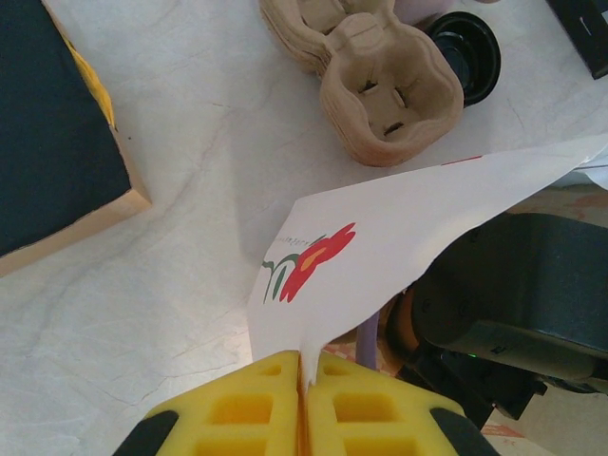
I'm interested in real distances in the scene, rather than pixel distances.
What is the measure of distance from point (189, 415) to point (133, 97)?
0.366 m

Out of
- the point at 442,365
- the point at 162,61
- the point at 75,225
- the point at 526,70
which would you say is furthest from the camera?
the point at 526,70

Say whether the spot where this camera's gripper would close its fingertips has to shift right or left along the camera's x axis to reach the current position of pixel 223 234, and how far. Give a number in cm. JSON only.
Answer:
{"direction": "left", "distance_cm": 7.1}

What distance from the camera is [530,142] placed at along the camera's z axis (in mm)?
411

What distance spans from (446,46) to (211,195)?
0.282 m

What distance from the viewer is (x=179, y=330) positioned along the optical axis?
13.01 inches

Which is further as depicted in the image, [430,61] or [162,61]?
[162,61]

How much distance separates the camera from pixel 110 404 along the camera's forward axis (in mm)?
313

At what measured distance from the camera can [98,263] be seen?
0.330 meters

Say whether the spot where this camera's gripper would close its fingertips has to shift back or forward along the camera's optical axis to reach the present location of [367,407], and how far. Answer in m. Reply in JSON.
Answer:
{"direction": "back", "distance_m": 0.022}

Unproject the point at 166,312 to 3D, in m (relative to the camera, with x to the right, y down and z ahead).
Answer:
(-0.118, 0.074, 0.331)

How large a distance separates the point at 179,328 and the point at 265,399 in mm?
286

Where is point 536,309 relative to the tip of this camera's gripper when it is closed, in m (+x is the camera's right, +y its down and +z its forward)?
(0.068, -0.012, 0.014)

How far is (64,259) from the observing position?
32.7 centimetres

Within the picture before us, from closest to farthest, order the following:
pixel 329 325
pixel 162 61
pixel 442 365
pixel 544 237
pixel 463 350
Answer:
pixel 329 325 < pixel 544 237 < pixel 463 350 < pixel 442 365 < pixel 162 61

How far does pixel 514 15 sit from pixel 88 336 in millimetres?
568

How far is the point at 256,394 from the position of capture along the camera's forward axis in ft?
0.229

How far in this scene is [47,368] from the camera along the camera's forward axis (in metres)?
0.311

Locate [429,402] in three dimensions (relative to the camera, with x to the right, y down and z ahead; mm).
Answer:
(23, 30, 65)

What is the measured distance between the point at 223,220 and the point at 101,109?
0.141 m

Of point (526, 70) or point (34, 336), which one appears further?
point (526, 70)

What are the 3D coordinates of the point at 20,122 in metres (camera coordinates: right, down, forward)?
(-0.228, -0.088, 0.303)

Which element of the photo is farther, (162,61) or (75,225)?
(162,61)

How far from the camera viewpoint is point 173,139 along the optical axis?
0.358 meters

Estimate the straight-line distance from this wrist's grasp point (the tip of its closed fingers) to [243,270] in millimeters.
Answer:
259

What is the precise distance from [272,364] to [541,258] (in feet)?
0.280

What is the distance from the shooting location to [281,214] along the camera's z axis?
0.360 metres
